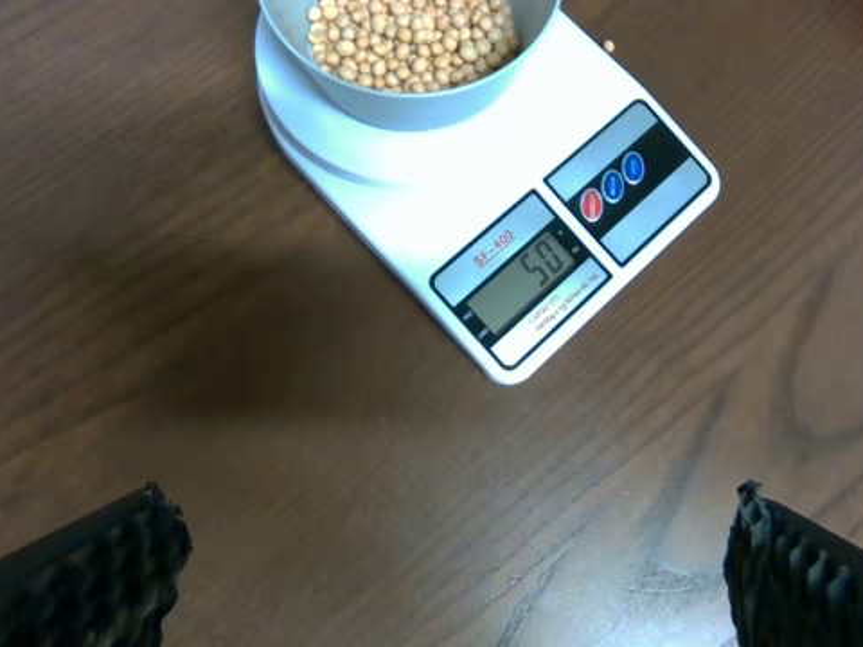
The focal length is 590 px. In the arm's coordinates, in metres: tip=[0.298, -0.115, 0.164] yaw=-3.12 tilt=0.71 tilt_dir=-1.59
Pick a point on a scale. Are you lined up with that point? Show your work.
Scale: at (515, 207)
Spot straight below the gripper: (444, 495)
Gap right in the image ≈ 0.030 m
Gap up in the image ≈ 0.128 m
Image right, in the arm's axes = (cos(yaw), sin(yaw)) = (cos(-3.12), sin(-3.12)) = (-1.000, -0.022)
Image up, in the arm's axes = (-sin(yaw), cos(yaw)) = (0.022, -1.000)
Move = gap right × image right + gap up × image up = 0.030 × (-1.000, -0.022) + 0.128 × (0.022, -1.000) = (-0.027, -0.129) m
Target = tip + move = (0.298, -0.115) + (-0.027, -0.129) = (0.271, -0.244) m
Length of the move = √((-0.027)² + (-0.129)²) = 0.132 m
Lined up (within 0.02 m)? 0.132 ≥ 0.02, so no
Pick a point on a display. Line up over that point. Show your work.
Display: at (542, 263)
Spot straight below the gripper: (444, 495)
Gap right in the image ≈ 0.042 m
Gap up in the image ≈ 0.103 m
Image right, in the arm's axes = (cos(yaw), sin(yaw)) = (cos(-3.12), sin(-3.12)) = (-1.000, -0.022)
Image up, in the arm's axes = (-sin(yaw), cos(yaw)) = (0.022, -1.000)
Move = gap right × image right + gap up × image up = 0.042 × (-1.000, -0.022) + 0.103 × (0.022, -1.000) = (-0.040, -0.104) m
Target = tip + move = (0.298, -0.115) + (-0.040, -0.104) = (0.258, -0.219) m
Length of the move = √((-0.040)² + (-0.104)²) = 0.111 m
Lined up to begin with (within 0.02 m)? 0.111 ≥ 0.02, so no
